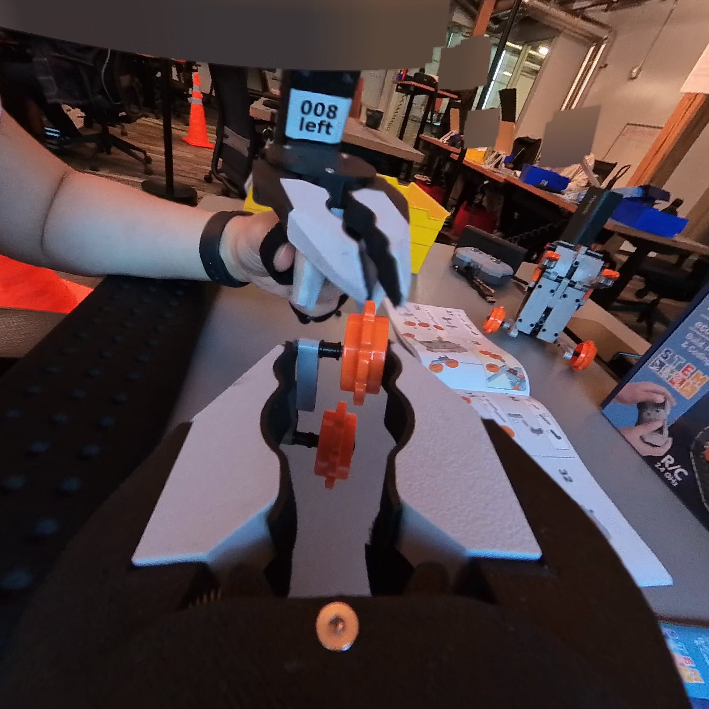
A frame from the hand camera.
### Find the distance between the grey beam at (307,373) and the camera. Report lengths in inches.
Somewhere near 5.6in.

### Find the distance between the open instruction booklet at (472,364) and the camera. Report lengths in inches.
Somewhere near 14.9in.

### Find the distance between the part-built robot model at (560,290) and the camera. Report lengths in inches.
Somewhere near 18.5in.

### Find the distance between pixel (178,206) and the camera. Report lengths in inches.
Somewhere near 12.9in.

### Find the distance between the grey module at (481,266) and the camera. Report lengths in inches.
Somewhere near 25.2in.

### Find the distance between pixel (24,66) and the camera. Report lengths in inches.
Somewhere near 97.1in.

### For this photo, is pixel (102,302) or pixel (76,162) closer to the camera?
Pixel (102,302) is in front.

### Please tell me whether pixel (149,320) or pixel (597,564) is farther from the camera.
pixel (149,320)

